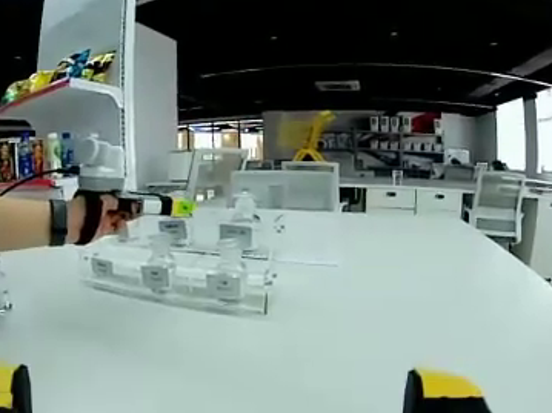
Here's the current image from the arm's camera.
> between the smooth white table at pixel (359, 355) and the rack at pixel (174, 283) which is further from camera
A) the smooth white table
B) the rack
B) the rack
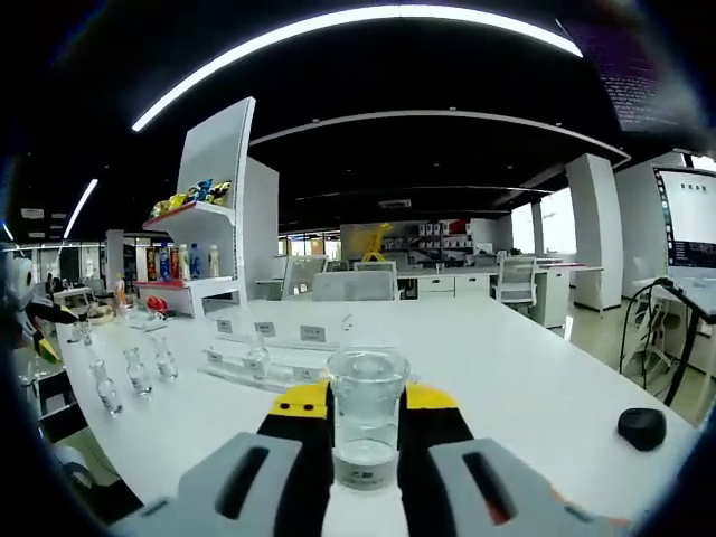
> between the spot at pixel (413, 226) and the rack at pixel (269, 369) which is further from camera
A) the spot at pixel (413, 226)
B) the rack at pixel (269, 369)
A) the spot at pixel (413, 226)
